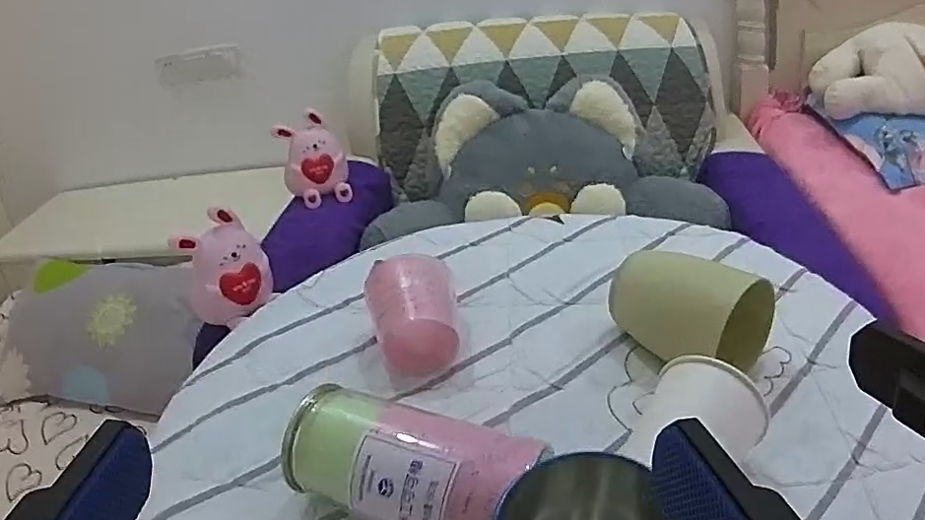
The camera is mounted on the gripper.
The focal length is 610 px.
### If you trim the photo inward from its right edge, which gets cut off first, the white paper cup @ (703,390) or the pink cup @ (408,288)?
the white paper cup

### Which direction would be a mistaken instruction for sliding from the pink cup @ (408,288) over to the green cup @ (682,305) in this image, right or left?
left

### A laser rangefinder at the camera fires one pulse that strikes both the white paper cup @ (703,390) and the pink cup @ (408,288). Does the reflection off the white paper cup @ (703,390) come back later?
no

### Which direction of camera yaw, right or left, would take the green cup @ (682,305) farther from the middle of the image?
left

